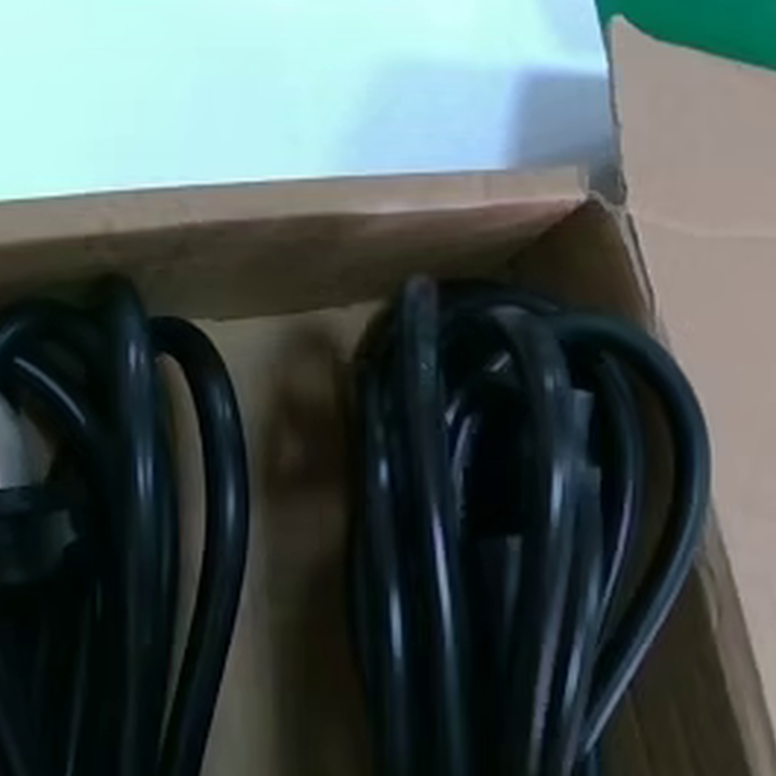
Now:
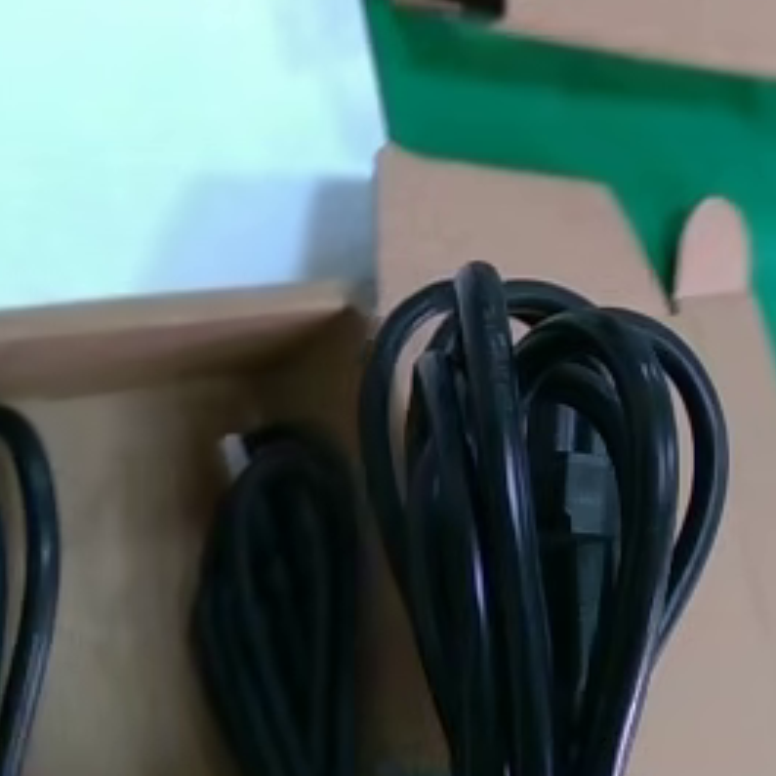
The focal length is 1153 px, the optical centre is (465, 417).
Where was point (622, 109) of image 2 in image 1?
out of view
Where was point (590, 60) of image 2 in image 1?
out of view
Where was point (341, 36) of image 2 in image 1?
out of view
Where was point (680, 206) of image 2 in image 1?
out of view
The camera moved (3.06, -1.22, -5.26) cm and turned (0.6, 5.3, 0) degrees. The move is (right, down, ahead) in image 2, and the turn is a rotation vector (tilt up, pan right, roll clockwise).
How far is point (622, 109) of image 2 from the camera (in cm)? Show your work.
In image 1: out of view, so can't triangulate
Estimated depth ≈ 42.3 cm
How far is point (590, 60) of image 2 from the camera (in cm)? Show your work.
In image 1: out of view, so can't triangulate
Estimated depth ≈ 41.9 cm
